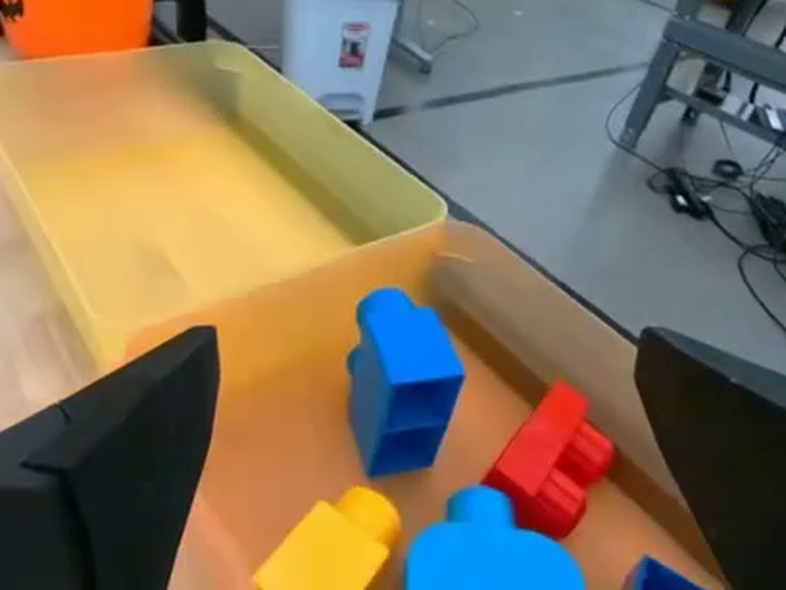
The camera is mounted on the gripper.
In this picture, the yellow brick at (331,542) is positioned, with respect to the red brick at (554,456), to the left.
For the blue brick at (400,377) to get to the red brick at (554,456), it must be dragged across the image to the right.
Along the image's vertical axis, the blue brick at (400,377) is displaced from the yellow brick at (331,542) in this direction: up.
